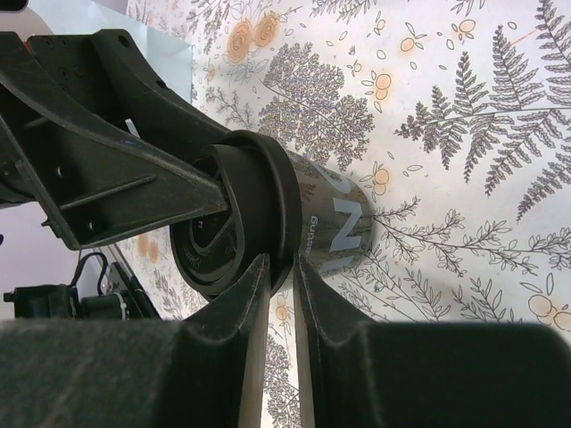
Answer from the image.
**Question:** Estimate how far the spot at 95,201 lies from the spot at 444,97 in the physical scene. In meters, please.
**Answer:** The distance is about 0.19 meters.

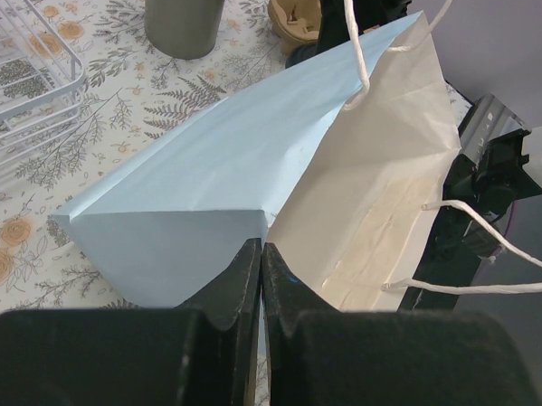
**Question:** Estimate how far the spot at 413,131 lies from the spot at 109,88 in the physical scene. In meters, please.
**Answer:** The distance is about 0.38 meters.

